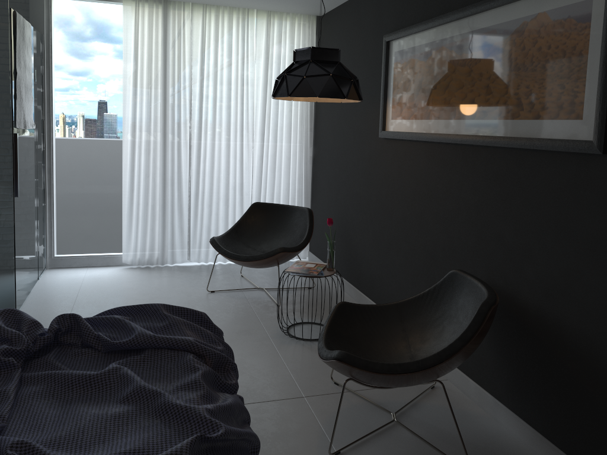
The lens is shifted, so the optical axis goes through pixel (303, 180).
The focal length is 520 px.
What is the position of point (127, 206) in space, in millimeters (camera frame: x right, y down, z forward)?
(-1656, 241, 4918)

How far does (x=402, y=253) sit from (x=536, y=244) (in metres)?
1.27

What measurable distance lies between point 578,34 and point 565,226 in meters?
0.78

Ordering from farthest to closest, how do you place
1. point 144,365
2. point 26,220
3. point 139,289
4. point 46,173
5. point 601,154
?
point 46,173 → point 139,289 → point 26,220 → point 601,154 → point 144,365

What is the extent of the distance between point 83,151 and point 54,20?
119 cm

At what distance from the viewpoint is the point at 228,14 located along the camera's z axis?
4.97m

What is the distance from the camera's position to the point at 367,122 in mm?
4066

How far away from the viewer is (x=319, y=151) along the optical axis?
5.18m

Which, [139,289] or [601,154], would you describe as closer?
[601,154]

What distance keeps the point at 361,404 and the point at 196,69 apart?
342 cm

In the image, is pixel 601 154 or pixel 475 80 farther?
pixel 475 80

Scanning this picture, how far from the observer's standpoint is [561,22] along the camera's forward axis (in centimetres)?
217

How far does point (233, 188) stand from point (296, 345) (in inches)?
85.3

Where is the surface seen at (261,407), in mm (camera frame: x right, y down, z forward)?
(-207, 1126, 2595)

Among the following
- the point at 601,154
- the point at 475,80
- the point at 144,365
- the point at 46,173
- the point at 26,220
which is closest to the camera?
the point at 144,365

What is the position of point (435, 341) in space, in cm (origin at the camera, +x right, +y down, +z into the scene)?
(65, 79, 257)

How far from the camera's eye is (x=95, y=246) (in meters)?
4.98

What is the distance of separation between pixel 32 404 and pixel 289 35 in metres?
4.22

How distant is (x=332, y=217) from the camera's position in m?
4.81

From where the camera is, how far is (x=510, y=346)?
8.12 ft

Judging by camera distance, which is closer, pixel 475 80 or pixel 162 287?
pixel 475 80

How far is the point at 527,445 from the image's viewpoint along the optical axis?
2343 millimetres

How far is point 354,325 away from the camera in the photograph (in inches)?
108
